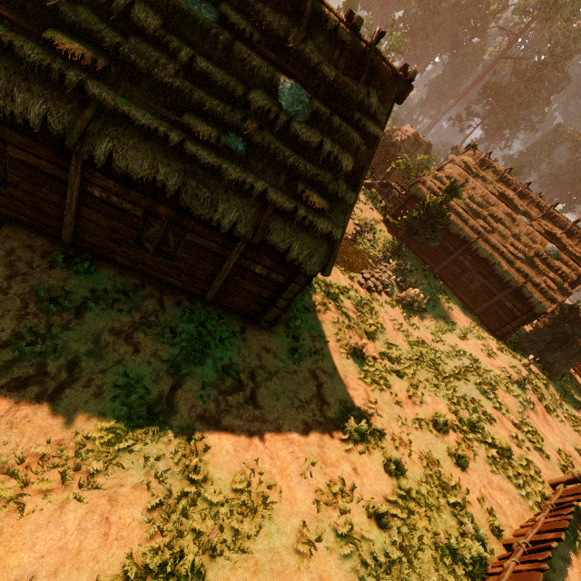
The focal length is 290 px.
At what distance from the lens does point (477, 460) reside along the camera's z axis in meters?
9.07

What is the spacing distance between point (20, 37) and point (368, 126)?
7537mm

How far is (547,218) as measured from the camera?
2031cm

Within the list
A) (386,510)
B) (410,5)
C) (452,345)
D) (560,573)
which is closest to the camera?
(386,510)

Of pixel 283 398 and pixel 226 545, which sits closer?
pixel 226 545

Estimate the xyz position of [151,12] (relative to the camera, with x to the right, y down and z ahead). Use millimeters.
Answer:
(-2874, -5739, 5992)

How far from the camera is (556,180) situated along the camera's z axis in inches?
2360

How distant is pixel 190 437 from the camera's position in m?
6.27

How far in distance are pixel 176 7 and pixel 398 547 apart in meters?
12.0

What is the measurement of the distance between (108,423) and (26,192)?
5797mm

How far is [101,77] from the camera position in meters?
5.79

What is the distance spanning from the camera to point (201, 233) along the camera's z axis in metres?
7.67

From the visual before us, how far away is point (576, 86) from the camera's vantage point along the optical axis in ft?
247

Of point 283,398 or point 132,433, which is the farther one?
point 283,398

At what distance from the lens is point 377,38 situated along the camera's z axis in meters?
7.99

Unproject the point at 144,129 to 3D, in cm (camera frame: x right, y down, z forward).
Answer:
(-305, -338, 609)

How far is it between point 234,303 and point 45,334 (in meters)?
4.74

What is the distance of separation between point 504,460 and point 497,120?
7285cm

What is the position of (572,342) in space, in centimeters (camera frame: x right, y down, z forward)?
(1783, 330, 1838)

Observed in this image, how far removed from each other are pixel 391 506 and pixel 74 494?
20.2 feet

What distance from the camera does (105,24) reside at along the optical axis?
5809mm

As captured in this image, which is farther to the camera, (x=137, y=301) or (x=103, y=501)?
(x=137, y=301)

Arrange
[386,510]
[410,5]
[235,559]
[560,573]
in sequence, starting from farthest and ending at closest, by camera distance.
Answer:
[410,5] → [560,573] → [386,510] → [235,559]
